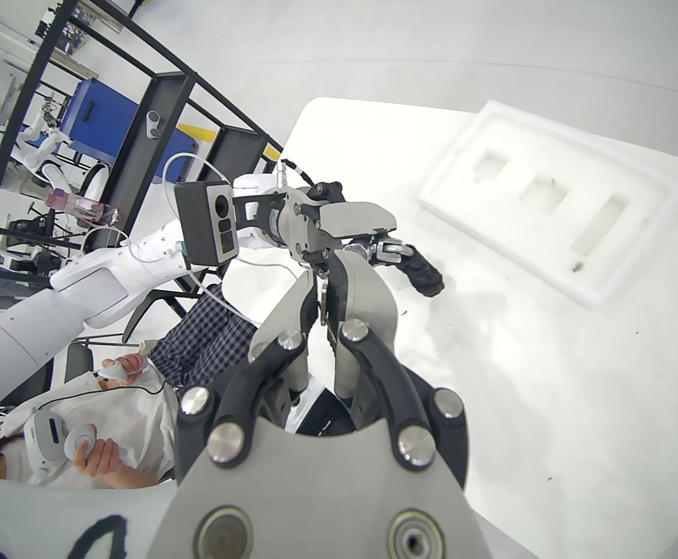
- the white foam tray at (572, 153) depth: 0.347 m
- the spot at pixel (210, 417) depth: 0.065 m
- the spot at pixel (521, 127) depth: 0.386 m
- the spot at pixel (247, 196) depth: 0.274 m
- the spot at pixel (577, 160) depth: 0.344 m
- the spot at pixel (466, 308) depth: 0.415 m
